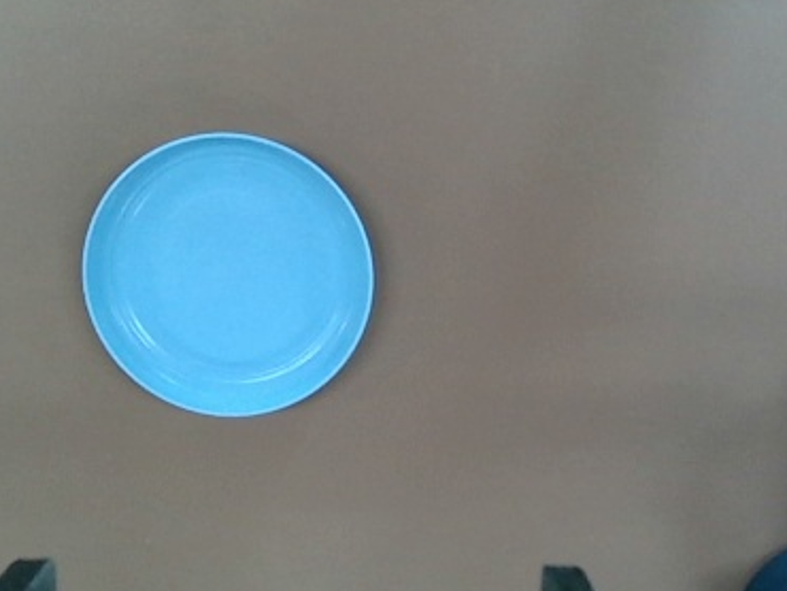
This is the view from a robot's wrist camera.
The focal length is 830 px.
(1) Tell me the width of the blue plate at pixel (230, 262) in the real world. Give it in millimetres.
Solution: ~204mm
